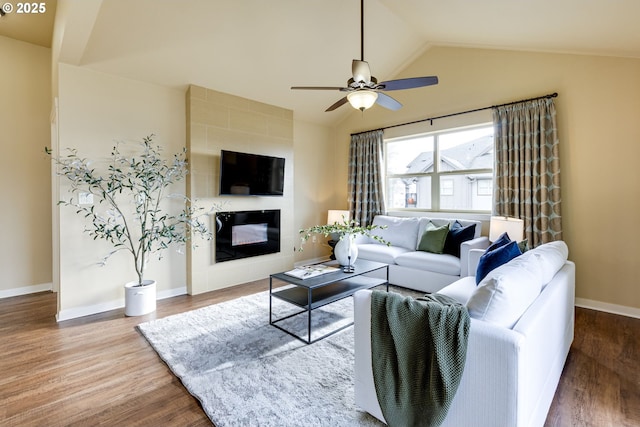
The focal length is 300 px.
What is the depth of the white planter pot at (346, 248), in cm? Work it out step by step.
Opposite edges: (346, 234), (346, 266)
Real size ~ 32.8 cm
Apparent size = 266 - 234 = 32 px
Distance from the camera = focal length * real size / apparent size = 300 * 32.8 / 32 = 307.5 cm
